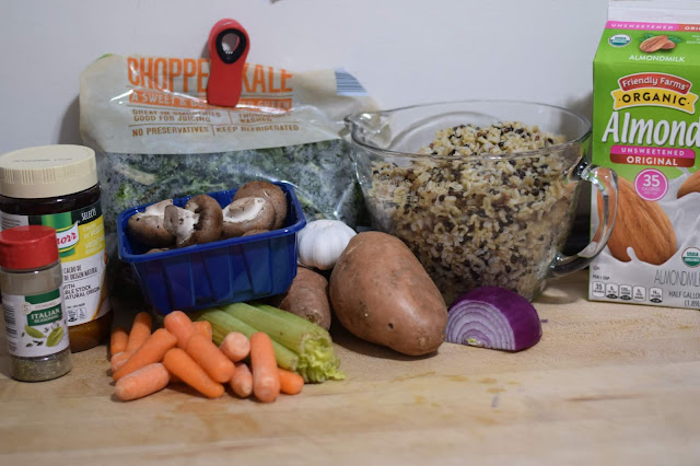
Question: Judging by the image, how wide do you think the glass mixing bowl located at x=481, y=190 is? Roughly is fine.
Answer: Approximately 241 mm.

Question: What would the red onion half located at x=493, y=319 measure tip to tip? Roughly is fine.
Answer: Approximately 80 mm.

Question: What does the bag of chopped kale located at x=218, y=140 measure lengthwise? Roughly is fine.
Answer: Approximately 255 mm.

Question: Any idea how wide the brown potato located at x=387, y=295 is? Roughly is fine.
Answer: Approximately 84 mm.

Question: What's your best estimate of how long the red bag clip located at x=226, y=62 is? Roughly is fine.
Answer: Approximately 83 mm.

